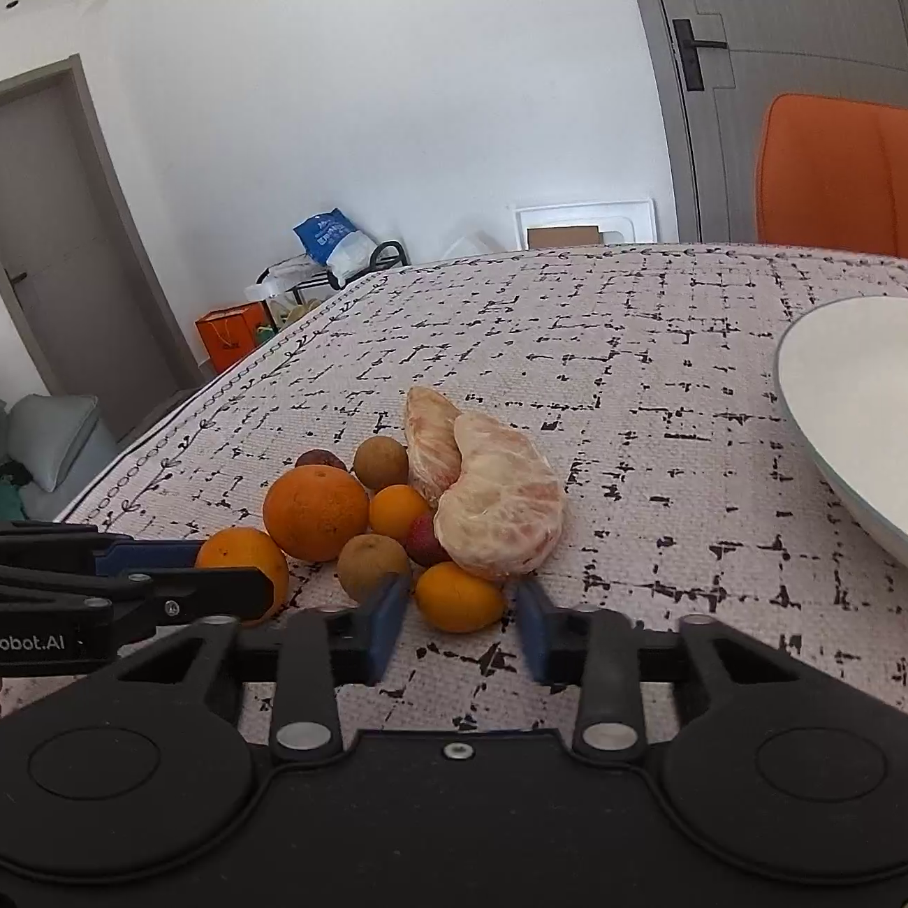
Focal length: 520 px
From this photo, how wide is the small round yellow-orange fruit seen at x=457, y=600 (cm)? 2.8 cm
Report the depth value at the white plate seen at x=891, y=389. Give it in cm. 18.4 cm
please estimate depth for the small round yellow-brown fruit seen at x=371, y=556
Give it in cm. 17.4 cm
